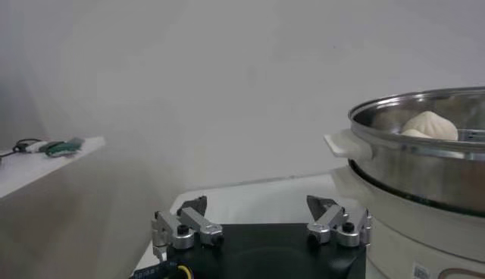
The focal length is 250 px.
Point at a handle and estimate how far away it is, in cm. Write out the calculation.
Pixel: (347, 145)
Edge pixels: (327, 144), (369, 144)
Size in the image = 369 − 327 = 42 px
Actual size ≈ 5.4 cm
Distance = focal length × actual size ÷ size in the image = 250 × 5.4 ÷ 42 = 32.1 cm
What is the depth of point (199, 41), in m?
0.594
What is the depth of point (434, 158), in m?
0.236
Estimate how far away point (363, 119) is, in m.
0.407
